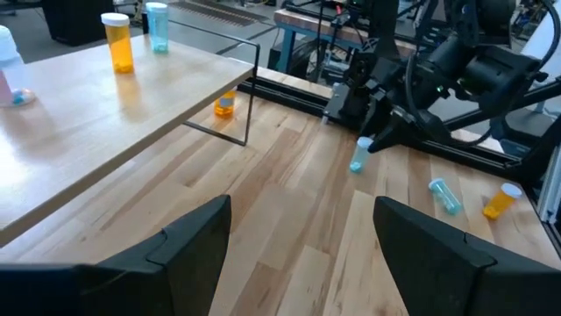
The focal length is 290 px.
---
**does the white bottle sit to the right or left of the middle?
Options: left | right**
left

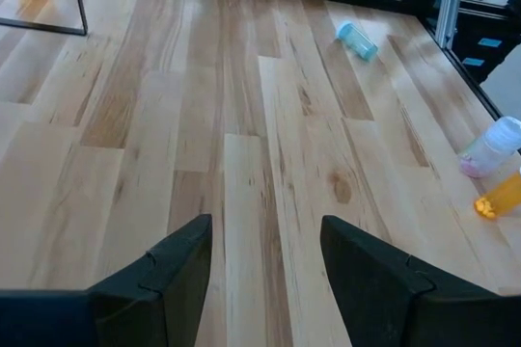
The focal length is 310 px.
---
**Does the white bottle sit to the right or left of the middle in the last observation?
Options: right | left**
right

